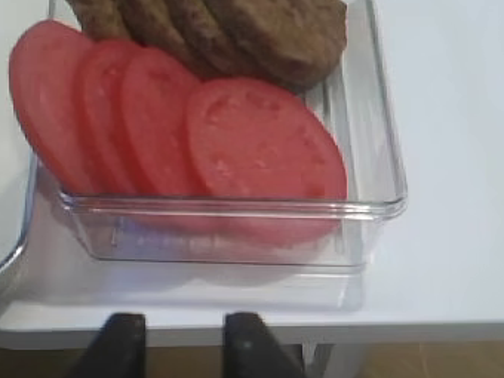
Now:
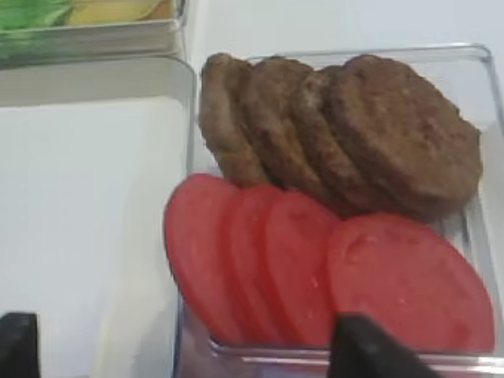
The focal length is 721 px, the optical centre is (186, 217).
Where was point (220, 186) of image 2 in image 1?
[75, 36]
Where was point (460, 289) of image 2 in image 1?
[317, 155]
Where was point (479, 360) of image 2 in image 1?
[330, 209]
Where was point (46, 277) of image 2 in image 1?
out of view
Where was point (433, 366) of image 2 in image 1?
[283, 216]
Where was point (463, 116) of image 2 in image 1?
out of view
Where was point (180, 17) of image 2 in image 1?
out of view
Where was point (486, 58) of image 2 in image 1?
out of view
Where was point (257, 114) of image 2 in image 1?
out of view
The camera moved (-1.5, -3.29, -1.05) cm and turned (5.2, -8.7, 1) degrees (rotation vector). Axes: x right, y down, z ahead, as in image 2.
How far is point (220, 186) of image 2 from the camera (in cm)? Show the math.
Same point in image 1: (75, 36)
Lens distortion: small
With the camera's turn undone = (75, 36) rotated by (-5.2, 8.7, -1) degrees = (184, 107)
Parallax in y = 107 - 186 = -79 px
Pixels from centre = 107 - 217 = -110 px
Depth = (focal length * move down - pixels from centre * move ahead) / parallax = (721 * (-3.29) - (-110) * (-1.05)) / (-79) = (-2372.09 - 115.5) / (-79) = -2487.59 / (-79) = 31.5 cm
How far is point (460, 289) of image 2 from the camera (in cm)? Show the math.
Same point in image 1: (317, 155)
Lens distortion: small
With the camera's turn undone = (317, 155) rotated by (-5.2, 8.7, -1) degrees = (433, 216)
Parallax in y = 216 - 289 = -73 px
Pixels from centre = 216 - 217 = -1 px
Depth = (focal length * move down - pixels from centre * move ahead) / parallax = (721 * (-3.29) - (-1) * (-1.05)) / (-73) = (-2372.09 - 1.05) / (-73) = -2373.14 / (-73) = 32.5 cm
